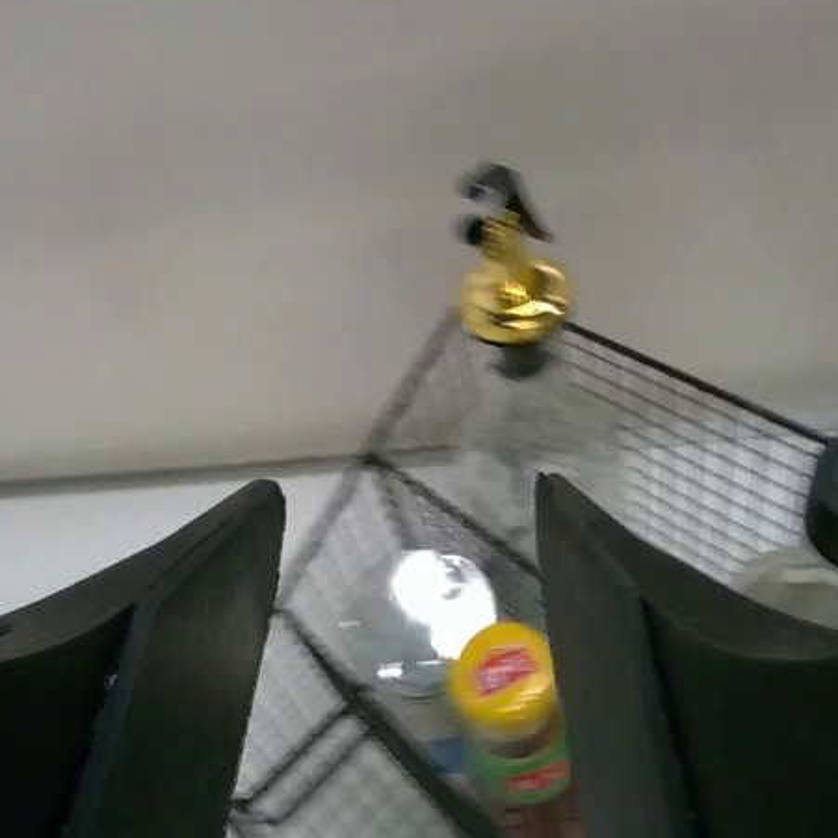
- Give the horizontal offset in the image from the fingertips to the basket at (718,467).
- right 8 in
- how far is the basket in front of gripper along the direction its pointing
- 9 in
